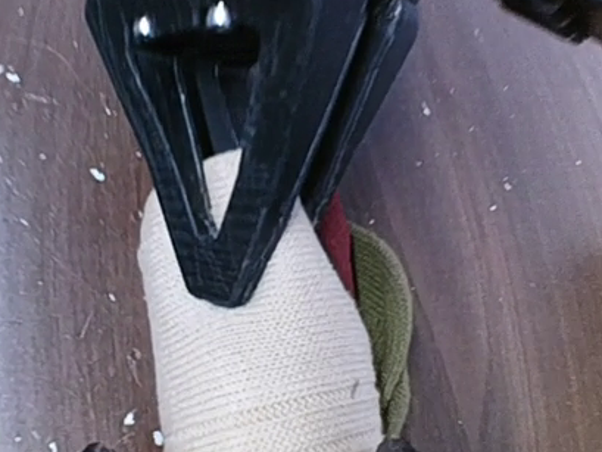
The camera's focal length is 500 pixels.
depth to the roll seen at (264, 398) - 101 millimetres
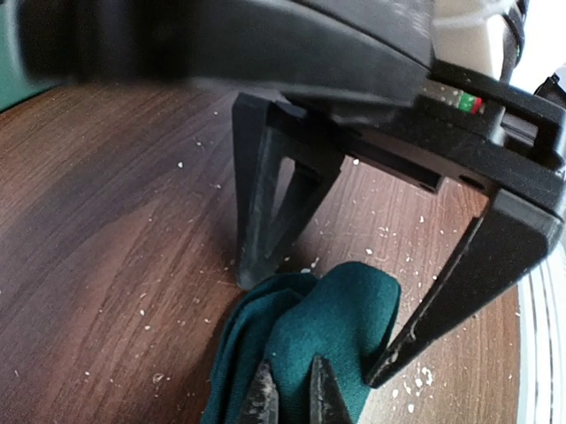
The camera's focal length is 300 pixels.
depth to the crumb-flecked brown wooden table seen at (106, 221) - 125 millimetres
